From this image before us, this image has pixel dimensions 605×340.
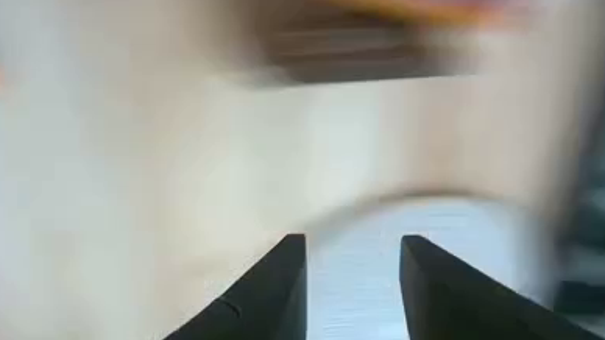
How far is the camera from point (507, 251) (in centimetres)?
31.0

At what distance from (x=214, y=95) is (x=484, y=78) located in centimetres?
13.3

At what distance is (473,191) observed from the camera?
287mm

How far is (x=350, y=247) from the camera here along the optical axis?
0.912 ft

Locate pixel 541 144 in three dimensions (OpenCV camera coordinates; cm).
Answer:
(13.5, -1.5, 28.3)

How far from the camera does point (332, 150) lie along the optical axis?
0.819 ft

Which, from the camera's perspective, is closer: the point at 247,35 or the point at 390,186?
the point at 247,35

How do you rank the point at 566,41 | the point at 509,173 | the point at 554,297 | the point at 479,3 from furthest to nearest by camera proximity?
the point at 554,297
the point at 509,173
the point at 566,41
the point at 479,3

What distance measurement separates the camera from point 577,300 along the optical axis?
1.097 feet

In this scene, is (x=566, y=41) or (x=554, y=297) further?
(x=554, y=297)

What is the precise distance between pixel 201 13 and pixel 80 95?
60 millimetres

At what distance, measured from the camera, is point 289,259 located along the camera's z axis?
0.091 metres

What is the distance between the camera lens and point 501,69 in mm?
251

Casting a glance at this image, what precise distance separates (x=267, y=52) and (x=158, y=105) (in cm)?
5.2

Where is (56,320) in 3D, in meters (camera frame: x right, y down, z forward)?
(-0.125, 0.077, 0.259)

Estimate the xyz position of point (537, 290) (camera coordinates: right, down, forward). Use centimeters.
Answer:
(15.6, 8.0, 33.5)

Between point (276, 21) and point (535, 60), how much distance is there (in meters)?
0.136

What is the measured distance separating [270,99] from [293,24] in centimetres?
3.5

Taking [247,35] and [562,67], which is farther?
[562,67]

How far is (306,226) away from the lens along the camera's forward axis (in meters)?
0.270

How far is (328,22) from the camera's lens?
0.215 m

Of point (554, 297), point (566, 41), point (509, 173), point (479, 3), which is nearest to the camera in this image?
point (479, 3)

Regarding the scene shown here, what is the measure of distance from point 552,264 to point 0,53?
0.326 m
